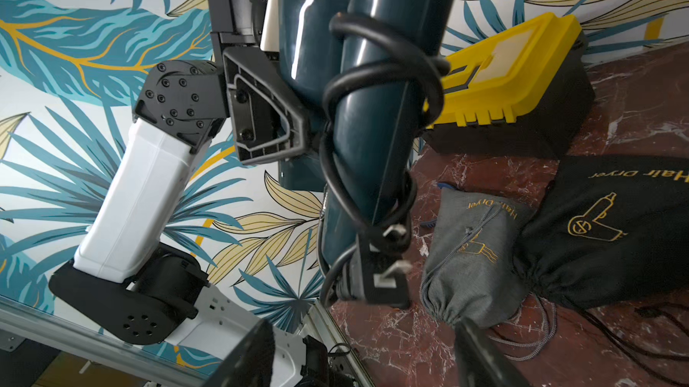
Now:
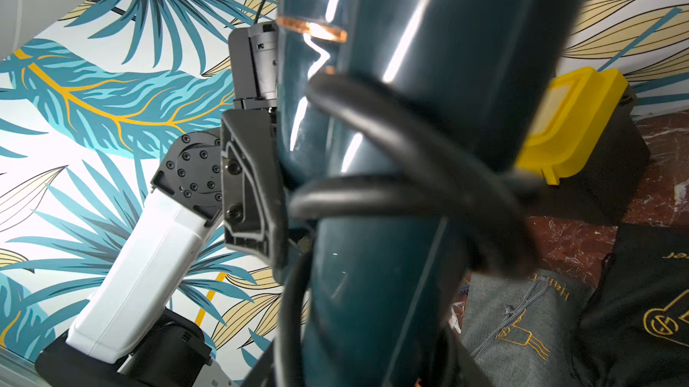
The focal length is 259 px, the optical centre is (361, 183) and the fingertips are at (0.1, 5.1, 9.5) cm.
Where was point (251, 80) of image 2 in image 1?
[228, 15]
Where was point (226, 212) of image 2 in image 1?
[238, 135]
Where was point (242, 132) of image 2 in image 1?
[248, 63]
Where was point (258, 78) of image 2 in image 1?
[234, 13]
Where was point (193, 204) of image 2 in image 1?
[176, 132]
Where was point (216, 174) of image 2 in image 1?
[196, 102]
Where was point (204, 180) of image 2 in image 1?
[184, 108]
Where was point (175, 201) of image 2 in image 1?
[159, 129]
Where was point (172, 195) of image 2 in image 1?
[155, 124]
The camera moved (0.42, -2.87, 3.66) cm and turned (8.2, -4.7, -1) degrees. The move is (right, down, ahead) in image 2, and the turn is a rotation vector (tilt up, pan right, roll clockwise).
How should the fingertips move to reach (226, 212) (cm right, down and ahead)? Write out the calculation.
In image 1: (238, 135)
Lens distortion: small, but non-square pixels can throw off triangulation
Depth ≈ 12.4 cm
Right of the camera = (x - centre x) · depth / focal length = (226 - 361) · 12.4 / 259 = -6.5 cm
Down from the camera = (y - centre y) · depth / focal length = (212 - 183) · 12.4 / 259 = 1.4 cm
Offset = (right, down, depth) - fingertips = (-6.5, 1.4, 12.4) - (0.1, 5.1, 9.5) = (-6.6, -3.7, 2.9) cm
Between the fingers? no
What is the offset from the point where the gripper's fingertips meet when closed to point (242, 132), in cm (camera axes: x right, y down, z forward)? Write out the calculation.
In image 1: (248, 63)
Lens distortion: small, but non-square pixels can throw off triangulation
Depth ≈ 10.7 cm
Right of the camera ≈ -4.9 cm
Down from the camera ≈ -1.9 cm
Offset = (right, down, depth) - fingertips = (-4.9, -1.9, 10.7) - (0.1, 5.1, 9.5) = (-5.0, -7.0, 1.2) cm
Between the fingers? no
